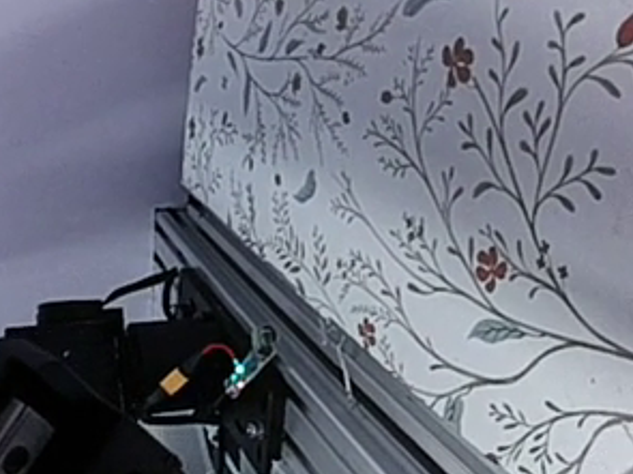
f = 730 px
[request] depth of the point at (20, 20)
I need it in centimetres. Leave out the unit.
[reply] 57.3
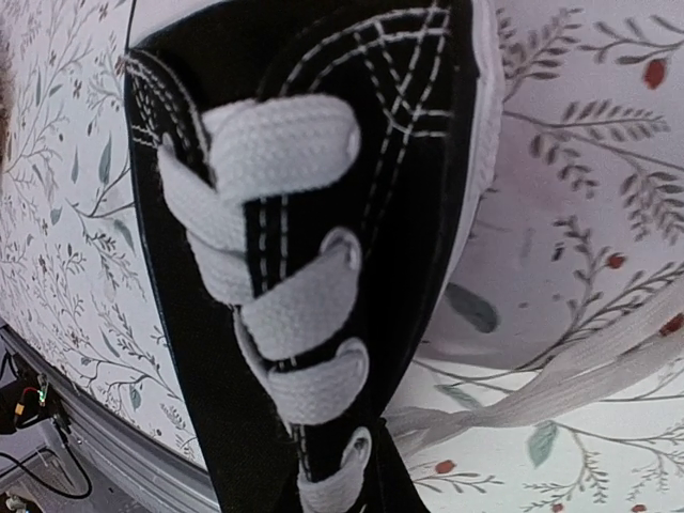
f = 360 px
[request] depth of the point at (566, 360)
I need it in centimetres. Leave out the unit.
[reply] 10.5
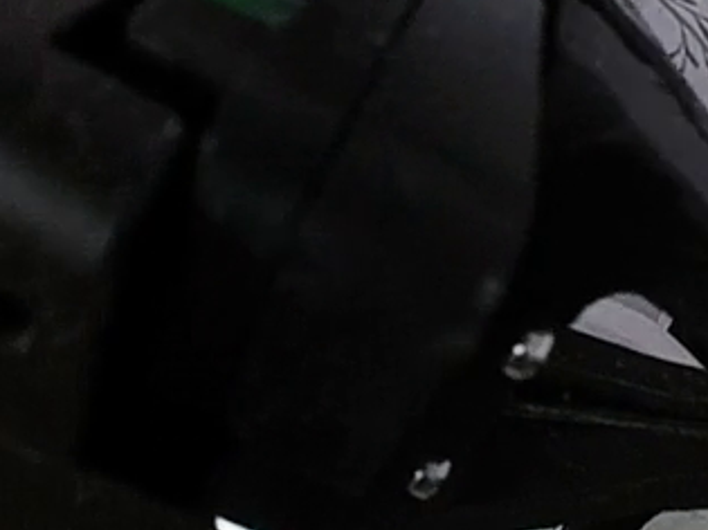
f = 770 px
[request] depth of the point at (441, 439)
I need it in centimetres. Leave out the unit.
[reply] 7.6
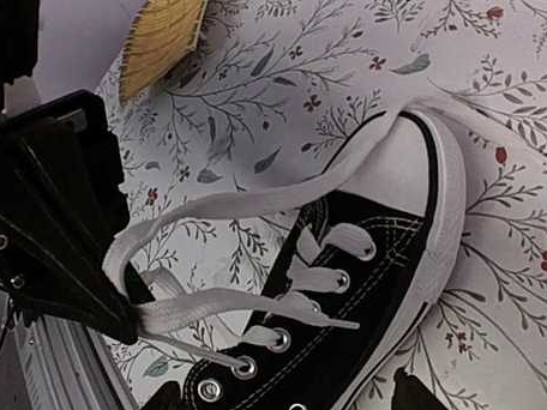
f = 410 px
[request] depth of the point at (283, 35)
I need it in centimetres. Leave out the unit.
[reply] 33.8
